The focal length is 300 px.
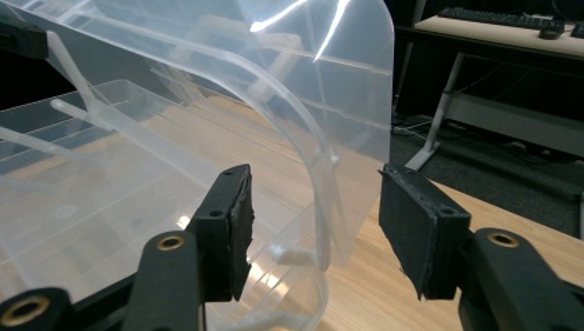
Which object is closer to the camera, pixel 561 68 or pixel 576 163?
pixel 561 68

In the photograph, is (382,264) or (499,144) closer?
(382,264)

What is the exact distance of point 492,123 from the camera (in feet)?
4.970

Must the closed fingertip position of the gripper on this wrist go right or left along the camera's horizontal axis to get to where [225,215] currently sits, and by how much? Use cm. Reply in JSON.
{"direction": "left", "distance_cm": 2.5}

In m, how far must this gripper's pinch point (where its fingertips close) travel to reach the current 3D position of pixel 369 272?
0.283

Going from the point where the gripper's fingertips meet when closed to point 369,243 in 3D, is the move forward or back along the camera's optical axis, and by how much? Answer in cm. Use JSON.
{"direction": "forward", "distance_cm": 27.8}

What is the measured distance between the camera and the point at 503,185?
5.056 feet

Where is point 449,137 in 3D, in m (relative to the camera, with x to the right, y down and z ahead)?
(1.018, -0.181, 1.919)

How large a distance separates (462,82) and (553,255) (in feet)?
5.163

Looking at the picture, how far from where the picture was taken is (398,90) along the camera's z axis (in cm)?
209.8

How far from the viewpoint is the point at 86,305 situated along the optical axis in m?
0.060

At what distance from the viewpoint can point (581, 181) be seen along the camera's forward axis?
1.582 m

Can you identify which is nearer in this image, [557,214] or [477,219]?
[477,219]

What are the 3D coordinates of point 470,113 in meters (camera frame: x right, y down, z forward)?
(0.932, -0.268, 1.552)

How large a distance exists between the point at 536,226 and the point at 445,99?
127.4 cm

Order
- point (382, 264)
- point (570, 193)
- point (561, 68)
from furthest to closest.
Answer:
point (570, 193), point (561, 68), point (382, 264)

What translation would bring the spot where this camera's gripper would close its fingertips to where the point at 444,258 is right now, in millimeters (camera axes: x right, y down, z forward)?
(28, 16, -41)

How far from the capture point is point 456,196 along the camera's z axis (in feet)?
1.554

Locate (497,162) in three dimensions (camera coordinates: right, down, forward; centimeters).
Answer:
(119.0, -1.9, 171.5)

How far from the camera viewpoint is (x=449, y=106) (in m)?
1.588

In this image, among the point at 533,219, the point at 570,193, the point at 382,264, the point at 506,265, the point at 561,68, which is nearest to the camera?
the point at 506,265

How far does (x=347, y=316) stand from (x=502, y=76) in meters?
1.807

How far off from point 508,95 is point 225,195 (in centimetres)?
202.4

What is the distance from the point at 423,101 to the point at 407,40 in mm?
1077

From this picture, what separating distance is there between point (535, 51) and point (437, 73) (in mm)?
1049

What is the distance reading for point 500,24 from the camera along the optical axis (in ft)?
3.749

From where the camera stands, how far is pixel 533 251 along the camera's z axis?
0.202 feet
